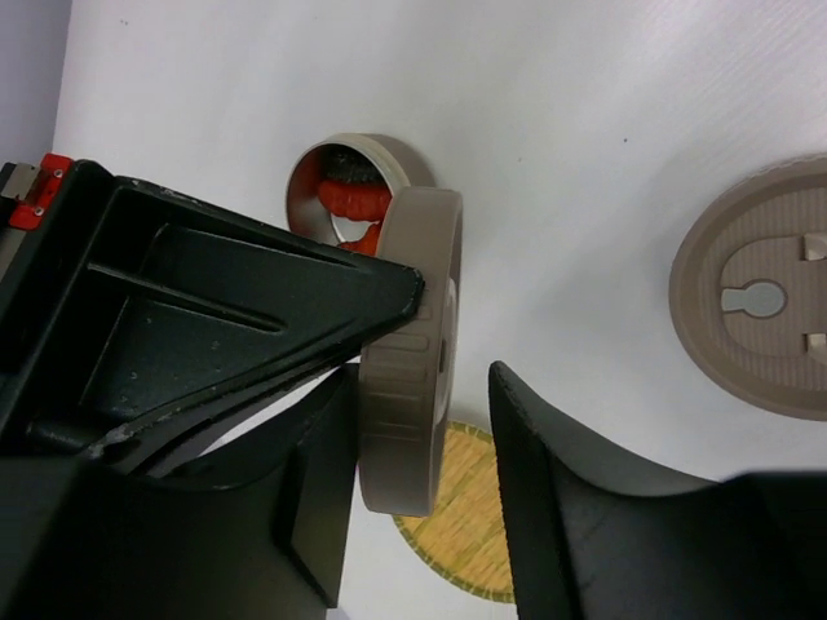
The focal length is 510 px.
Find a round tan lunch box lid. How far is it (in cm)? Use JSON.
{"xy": [747, 284], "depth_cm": 22.5}
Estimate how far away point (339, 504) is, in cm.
10.8
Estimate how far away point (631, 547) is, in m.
0.050
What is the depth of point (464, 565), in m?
0.459
